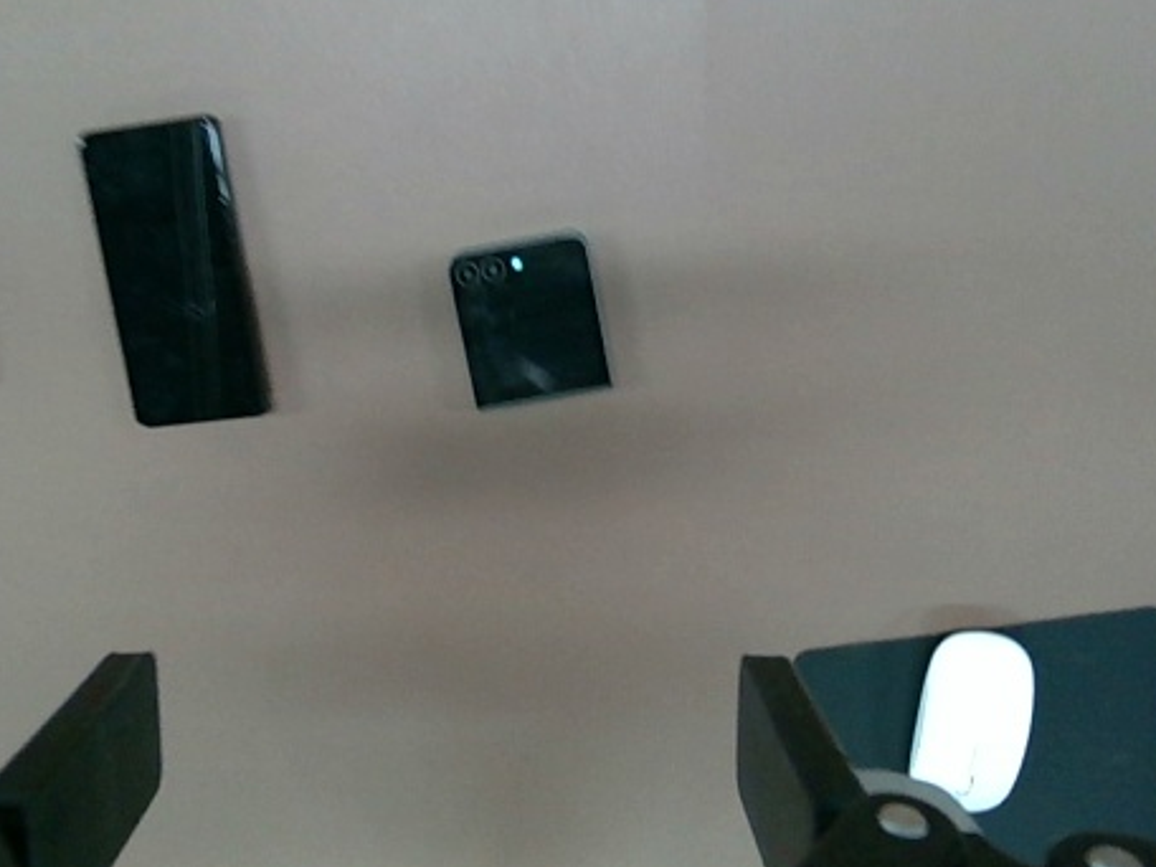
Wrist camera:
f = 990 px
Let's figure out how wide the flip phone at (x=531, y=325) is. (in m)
0.071

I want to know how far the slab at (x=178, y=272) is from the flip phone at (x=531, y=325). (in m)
0.183

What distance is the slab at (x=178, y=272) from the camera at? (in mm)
505

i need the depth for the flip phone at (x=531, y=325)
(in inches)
20.0

